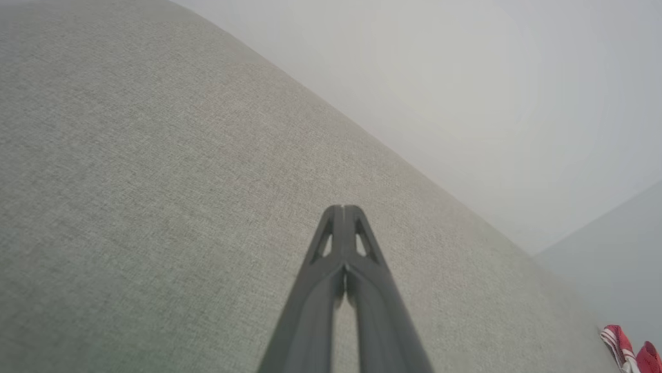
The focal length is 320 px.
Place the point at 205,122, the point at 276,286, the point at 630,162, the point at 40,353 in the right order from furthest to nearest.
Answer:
the point at 630,162, the point at 205,122, the point at 276,286, the point at 40,353

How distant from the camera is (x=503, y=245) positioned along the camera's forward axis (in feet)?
1.531

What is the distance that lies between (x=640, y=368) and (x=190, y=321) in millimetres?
653

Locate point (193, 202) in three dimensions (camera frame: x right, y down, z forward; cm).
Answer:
(-9.6, 1.1, 22.6)

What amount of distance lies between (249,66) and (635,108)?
716 mm

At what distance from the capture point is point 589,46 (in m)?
0.507

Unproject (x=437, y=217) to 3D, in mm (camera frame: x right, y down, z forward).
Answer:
(137, 41, 398)

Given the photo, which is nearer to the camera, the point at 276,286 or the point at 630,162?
the point at 276,286

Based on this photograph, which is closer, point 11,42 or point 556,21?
point 11,42

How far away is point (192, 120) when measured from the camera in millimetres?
281

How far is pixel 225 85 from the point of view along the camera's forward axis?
1.137ft

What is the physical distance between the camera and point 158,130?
25.4cm

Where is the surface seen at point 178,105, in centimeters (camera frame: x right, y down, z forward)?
(-13.5, -7.2, 28.6)

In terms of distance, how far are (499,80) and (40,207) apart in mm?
622

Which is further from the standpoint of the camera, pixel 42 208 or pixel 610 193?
pixel 610 193

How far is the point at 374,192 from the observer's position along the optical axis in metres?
0.354

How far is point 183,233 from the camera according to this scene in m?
0.207

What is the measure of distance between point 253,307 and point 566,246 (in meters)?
0.874

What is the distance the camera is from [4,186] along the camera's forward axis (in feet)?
0.570

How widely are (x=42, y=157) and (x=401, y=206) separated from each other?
31.3 cm

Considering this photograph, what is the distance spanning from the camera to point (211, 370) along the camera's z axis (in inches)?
6.68

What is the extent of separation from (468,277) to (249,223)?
0.250 metres

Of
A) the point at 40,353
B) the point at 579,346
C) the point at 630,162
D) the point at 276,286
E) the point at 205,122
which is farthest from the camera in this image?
the point at 630,162
